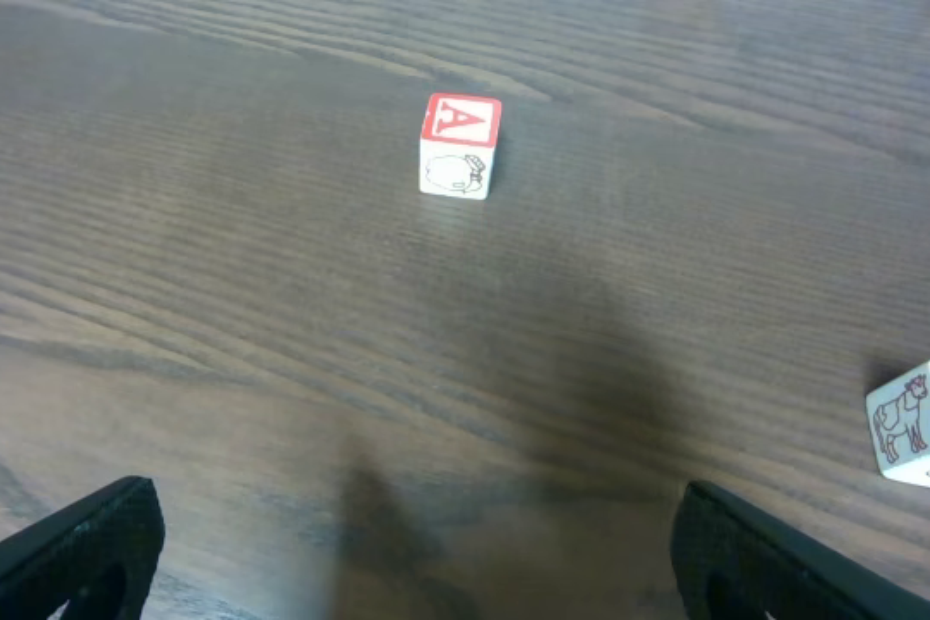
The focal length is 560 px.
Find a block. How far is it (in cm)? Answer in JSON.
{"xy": [460, 135], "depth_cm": 22.4}
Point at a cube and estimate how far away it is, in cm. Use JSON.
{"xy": [915, 403], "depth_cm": 17.3}
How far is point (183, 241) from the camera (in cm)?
23.6
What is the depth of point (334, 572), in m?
0.171
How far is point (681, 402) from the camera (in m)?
0.197
